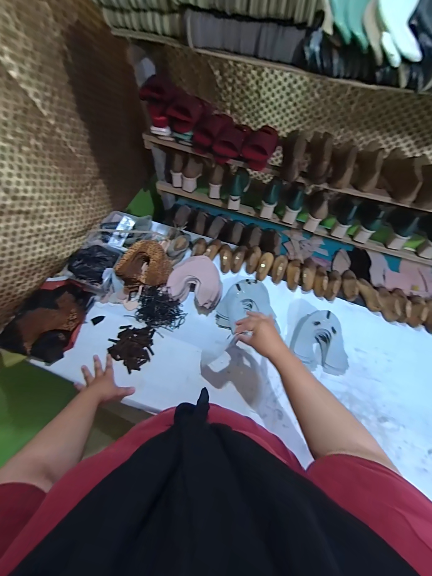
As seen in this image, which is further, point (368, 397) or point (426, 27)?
point (368, 397)

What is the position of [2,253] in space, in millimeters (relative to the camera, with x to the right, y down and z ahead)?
(-617, -101, 651)

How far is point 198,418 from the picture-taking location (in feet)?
1.103

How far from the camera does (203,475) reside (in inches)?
9.25

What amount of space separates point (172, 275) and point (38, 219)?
0.454 meters

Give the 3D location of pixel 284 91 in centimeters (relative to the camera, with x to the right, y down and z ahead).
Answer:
(26.4, -75.6, 86.4)

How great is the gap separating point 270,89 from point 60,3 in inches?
26.83

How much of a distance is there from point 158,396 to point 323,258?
0.973 metres

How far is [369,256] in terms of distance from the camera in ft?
3.719

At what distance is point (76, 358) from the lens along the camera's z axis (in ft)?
2.325

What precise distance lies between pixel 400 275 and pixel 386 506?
1098 millimetres

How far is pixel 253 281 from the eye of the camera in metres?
0.828

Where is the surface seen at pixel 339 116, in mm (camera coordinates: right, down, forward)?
(468, -653, 856)

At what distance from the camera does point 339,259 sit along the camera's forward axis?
43.91 inches

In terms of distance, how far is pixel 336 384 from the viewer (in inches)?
27.17

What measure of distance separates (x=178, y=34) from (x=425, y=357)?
1205 millimetres

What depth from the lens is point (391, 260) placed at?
1.120m

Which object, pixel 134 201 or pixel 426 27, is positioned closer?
pixel 426 27

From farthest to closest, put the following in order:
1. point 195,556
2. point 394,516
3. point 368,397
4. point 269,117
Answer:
point 269,117
point 368,397
point 394,516
point 195,556

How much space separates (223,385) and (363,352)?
0.493 meters

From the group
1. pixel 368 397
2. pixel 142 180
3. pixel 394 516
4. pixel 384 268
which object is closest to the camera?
pixel 394 516

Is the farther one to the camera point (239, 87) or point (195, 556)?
point (239, 87)

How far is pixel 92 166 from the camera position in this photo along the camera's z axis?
0.869 m
